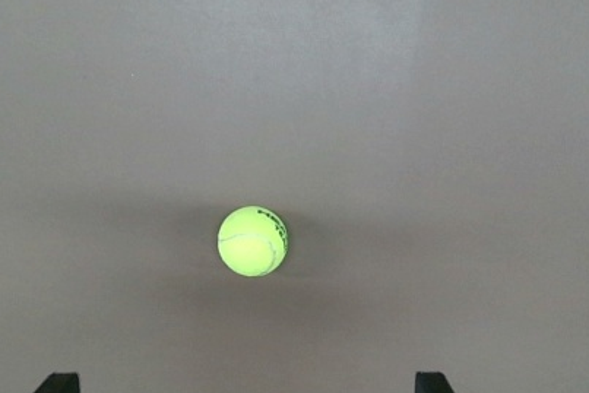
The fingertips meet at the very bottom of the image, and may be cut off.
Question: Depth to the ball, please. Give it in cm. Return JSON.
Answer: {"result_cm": 49.8}

